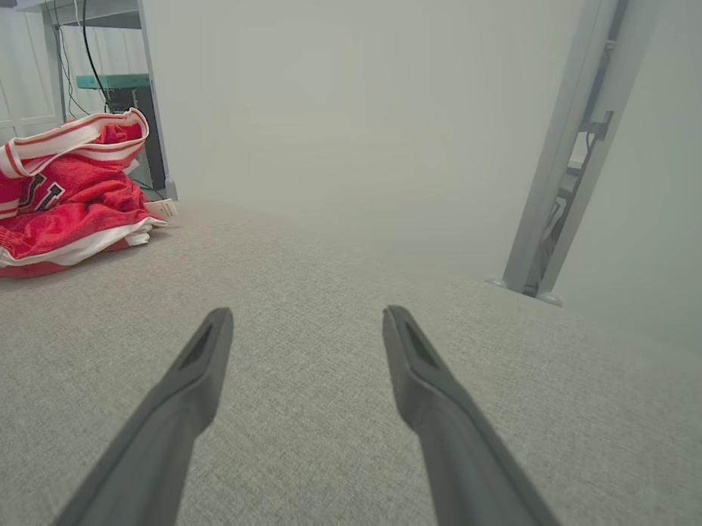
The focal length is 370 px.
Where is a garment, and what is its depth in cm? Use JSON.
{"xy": [38, 197], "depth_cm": 35.1}
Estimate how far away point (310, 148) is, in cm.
74.8
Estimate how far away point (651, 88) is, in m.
0.41
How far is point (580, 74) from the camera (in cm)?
44.3
